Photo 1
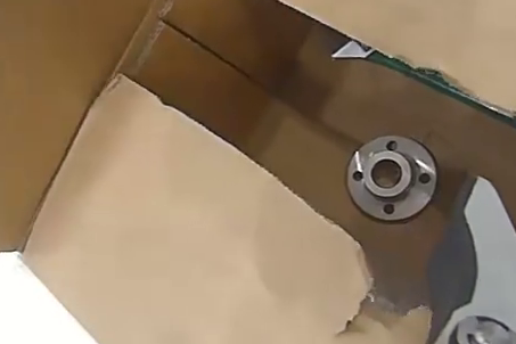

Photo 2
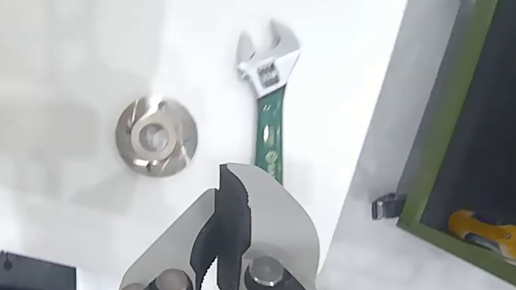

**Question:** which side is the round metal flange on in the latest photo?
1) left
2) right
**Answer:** 1)

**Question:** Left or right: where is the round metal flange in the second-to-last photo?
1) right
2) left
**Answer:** 1)

